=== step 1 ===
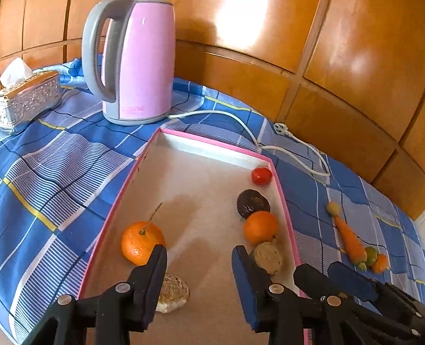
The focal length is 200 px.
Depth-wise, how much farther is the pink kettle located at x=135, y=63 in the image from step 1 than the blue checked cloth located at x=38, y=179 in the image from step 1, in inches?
Looks like 3.1 in.
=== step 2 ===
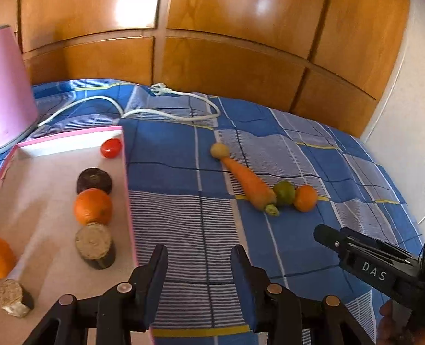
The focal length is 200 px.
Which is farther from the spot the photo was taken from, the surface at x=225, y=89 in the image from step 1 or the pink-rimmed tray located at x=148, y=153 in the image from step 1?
The surface at x=225, y=89 in the image from step 1 lies farther out.
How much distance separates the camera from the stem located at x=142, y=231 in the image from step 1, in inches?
It's 5.8 in away.
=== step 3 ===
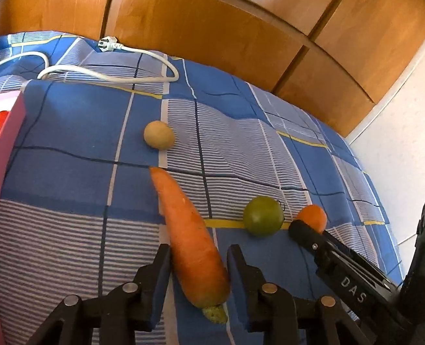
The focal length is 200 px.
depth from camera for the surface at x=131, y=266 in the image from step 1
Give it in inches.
5.9 in from the camera.
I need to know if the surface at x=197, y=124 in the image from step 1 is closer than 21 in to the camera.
yep
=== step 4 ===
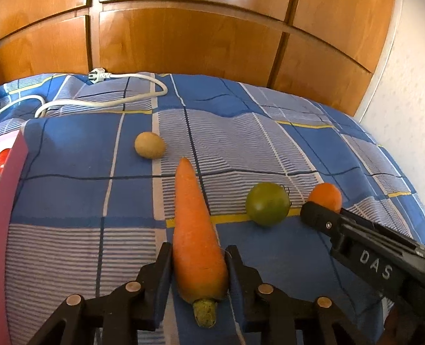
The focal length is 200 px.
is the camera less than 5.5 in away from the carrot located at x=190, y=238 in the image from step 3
yep
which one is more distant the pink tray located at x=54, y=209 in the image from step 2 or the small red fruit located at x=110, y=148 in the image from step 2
My answer is the small red fruit.
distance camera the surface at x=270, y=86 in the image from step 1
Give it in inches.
I'd estimate 17.8 in.
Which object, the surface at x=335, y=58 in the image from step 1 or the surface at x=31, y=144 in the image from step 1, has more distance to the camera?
The surface at x=335, y=58 in the image from step 1 is the farther one.
